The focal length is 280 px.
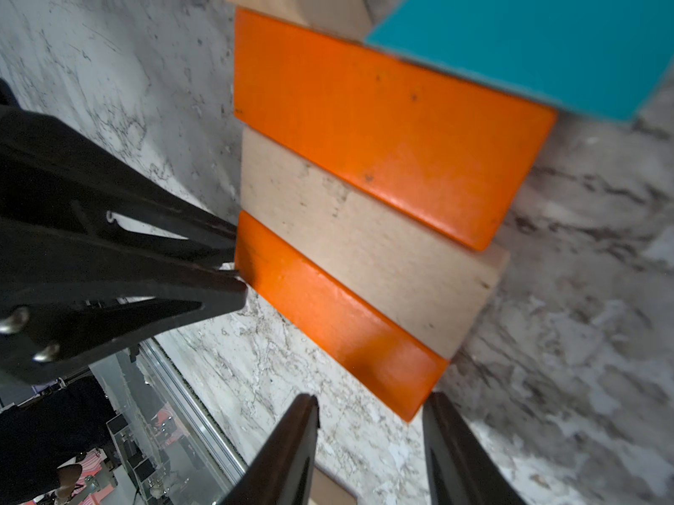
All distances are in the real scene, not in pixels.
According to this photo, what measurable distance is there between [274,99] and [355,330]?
64 mm

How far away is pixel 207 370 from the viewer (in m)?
0.242

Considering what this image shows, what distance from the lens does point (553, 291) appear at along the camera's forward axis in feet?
0.211

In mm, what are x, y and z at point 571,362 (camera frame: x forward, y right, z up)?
(66, 59, -26)

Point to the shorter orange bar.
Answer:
[336,318]

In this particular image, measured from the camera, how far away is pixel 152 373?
352mm

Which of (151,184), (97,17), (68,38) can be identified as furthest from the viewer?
(68,38)

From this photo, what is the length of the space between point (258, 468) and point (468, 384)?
0.210ft

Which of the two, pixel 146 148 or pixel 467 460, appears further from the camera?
pixel 146 148

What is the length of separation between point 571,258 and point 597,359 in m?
0.024

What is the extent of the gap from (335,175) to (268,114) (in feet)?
0.089

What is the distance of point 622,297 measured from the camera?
0.056m

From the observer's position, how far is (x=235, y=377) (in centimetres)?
20.9

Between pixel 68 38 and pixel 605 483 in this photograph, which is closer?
pixel 605 483

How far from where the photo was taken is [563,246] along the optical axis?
6.0cm

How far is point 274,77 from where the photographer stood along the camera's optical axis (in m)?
0.076

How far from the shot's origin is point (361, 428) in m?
0.132

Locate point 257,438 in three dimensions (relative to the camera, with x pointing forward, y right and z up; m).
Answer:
(0.221, -0.059, -0.131)
